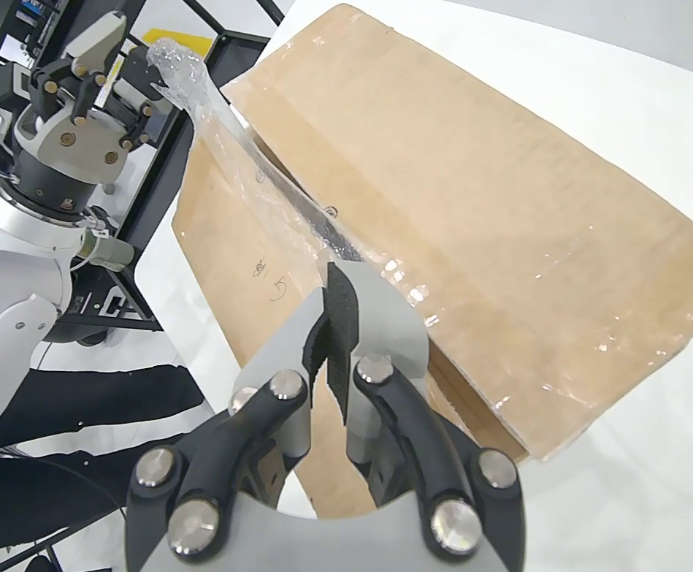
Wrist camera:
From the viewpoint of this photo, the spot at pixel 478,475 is 7.1 cm away.
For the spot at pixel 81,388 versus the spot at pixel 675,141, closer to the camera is the spot at pixel 675,141.
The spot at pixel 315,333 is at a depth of 10.1 cm.
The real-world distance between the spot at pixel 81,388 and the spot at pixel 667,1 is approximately 171.7 cm.
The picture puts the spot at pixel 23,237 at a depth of 26.5 cm.
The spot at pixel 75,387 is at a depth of 74.8 cm.
